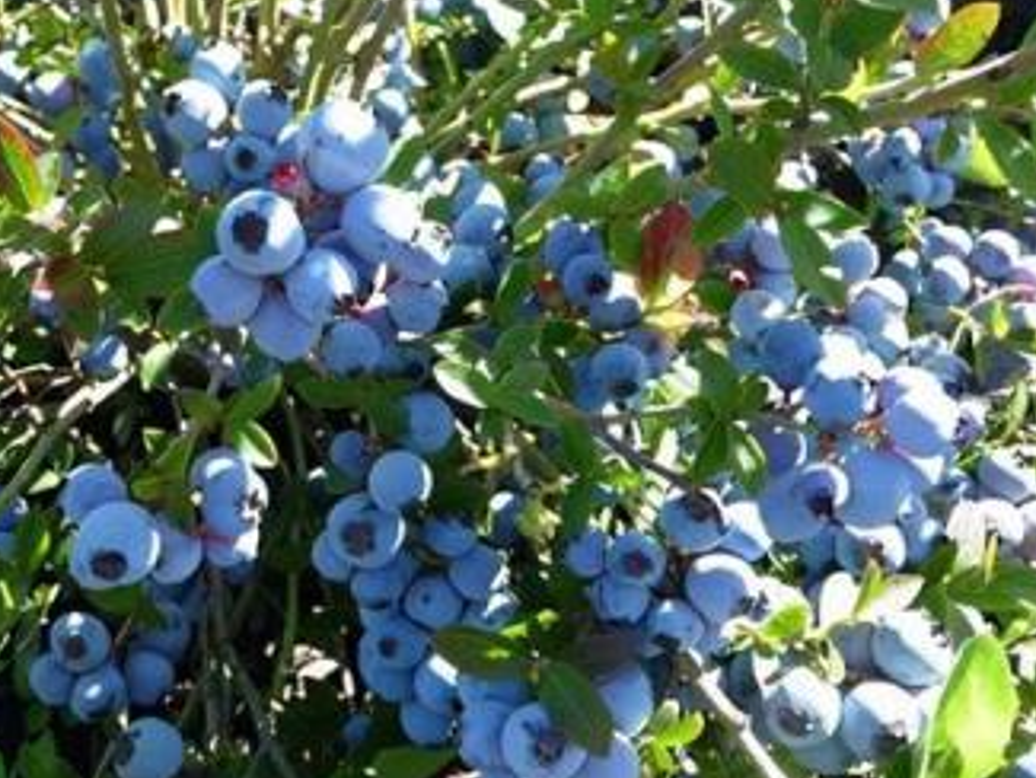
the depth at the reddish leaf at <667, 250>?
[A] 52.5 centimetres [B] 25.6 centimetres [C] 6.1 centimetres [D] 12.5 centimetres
[A] 52.5 centimetres

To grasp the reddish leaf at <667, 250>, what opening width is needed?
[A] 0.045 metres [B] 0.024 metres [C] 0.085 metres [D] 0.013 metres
[D] 0.013 metres

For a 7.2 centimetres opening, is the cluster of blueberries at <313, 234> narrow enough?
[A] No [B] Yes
[B] Yes

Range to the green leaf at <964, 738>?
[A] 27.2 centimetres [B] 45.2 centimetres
[B] 45.2 centimetres

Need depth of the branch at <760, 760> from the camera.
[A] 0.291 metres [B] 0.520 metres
[B] 0.520 metres

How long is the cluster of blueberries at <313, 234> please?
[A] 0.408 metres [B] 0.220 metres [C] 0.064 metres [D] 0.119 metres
[C] 0.064 metres

